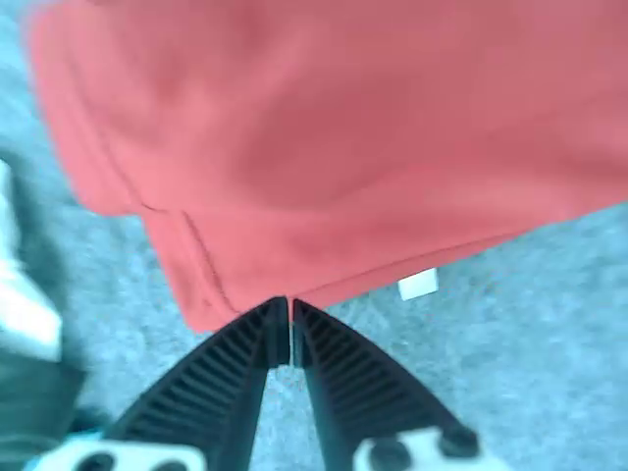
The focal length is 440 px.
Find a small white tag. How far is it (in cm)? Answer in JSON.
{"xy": [418, 285], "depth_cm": 18.4}
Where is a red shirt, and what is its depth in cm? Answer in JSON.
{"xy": [324, 147], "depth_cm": 17.1}
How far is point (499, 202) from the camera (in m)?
0.17
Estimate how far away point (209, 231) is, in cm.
17.8
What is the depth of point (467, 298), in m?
0.18
